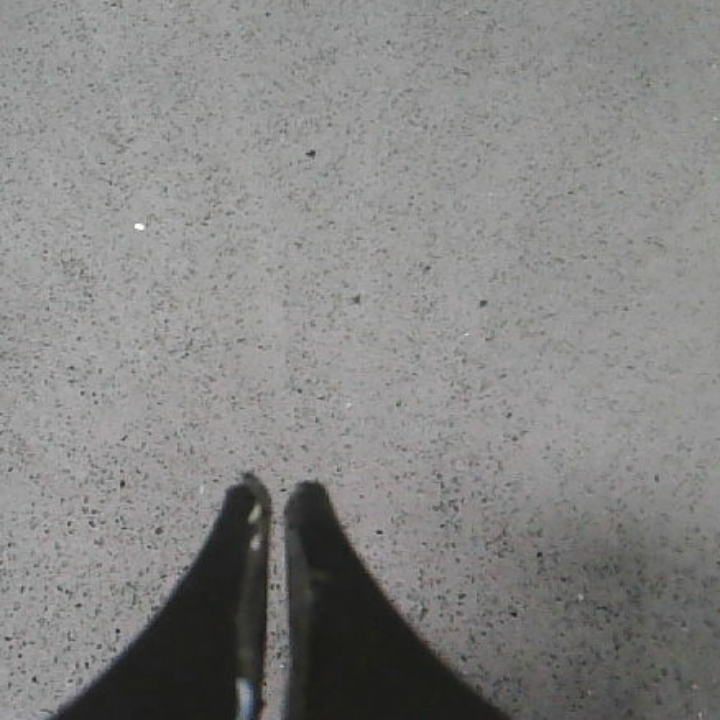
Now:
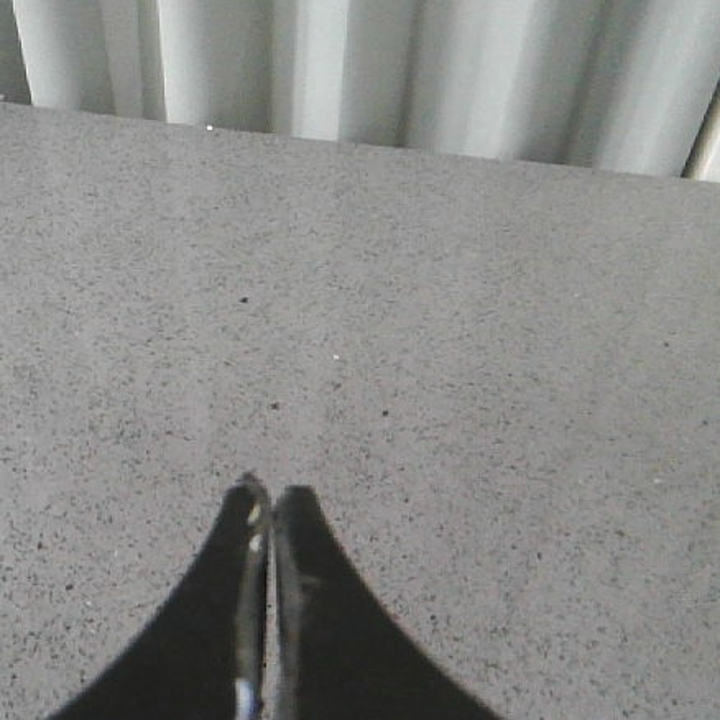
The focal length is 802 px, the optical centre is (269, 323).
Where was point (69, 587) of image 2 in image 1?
[159, 531]
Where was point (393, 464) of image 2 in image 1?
[494, 370]
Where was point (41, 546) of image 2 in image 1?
[124, 485]
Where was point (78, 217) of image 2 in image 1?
[103, 41]
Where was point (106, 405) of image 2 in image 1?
[169, 307]
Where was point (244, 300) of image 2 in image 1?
[311, 153]
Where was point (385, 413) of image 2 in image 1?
[483, 303]
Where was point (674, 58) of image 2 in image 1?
out of view
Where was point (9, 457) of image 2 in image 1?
[75, 379]
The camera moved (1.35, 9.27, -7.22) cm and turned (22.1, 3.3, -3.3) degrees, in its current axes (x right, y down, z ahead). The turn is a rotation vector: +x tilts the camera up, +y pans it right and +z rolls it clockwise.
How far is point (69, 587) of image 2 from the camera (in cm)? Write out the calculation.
In image 1: (159, 531)
Lens distortion: small
Without the rotation = (159, 531) rotated by (-22.1, -3.3, 3.3) degrees = (58, 914)
Shift in y = 914 − 587 = 327 px
Pixels from centre = 914 − 323 = 591 px
Depth = (focal length × move down − pixels from centre × move ahead) / shift = (802 × 9.27 − 591 × (-7.22)) / 327 = (7434.54 − (-4267.02)) / 327 = 11701.56 / 327 = 35.8 cm
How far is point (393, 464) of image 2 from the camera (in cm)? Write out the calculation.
In image 1: (494, 370)
Lens distortion: small
Without the rotation = (494, 370) rotated by (-22.1, -3.3, 3.3) degrees = (453, 715)
Shift in y = 715 − 464 = 251 px
Pixels from centre = 715 − 323 = 392 px
Depth = (focal length × move down − pixels from centre × move ahead) / shift = (802 × 9.27 − 392 × (-7.22)) / 251 = (7434.54 − (-2830.24)) / 251 = 10264.78 / 251 = 40.9 cm
